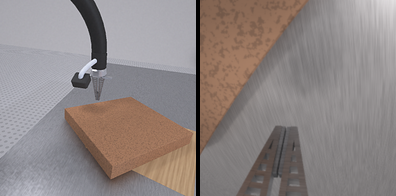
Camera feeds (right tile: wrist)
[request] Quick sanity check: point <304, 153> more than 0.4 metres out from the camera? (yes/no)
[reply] No
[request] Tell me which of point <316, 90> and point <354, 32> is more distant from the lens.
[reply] point <316, 90>
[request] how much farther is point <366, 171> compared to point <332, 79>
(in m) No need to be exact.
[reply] 0.05
